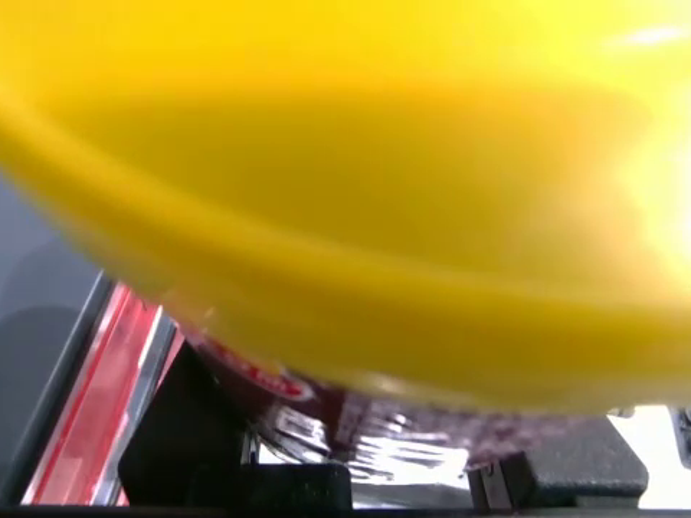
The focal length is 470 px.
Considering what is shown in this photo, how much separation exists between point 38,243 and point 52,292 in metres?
0.029

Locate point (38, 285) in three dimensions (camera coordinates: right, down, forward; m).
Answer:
(-0.152, 0.013, 0.221)

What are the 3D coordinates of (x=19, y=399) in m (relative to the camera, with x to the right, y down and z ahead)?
(-0.144, 0.062, 0.195)

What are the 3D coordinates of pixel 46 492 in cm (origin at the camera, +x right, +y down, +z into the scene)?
(-12.6, 9.9, 18.6)

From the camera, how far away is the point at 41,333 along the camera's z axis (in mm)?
211

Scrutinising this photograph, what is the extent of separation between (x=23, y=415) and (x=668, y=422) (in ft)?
1.726

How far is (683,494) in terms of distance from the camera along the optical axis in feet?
1.400

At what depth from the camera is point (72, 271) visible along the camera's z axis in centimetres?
23.1

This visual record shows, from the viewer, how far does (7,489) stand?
0.178 meters

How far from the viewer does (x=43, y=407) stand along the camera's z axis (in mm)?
199

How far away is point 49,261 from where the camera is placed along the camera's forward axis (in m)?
0.229

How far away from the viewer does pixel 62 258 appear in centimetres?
23.2

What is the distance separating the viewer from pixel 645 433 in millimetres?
448

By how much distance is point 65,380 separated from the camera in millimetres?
208
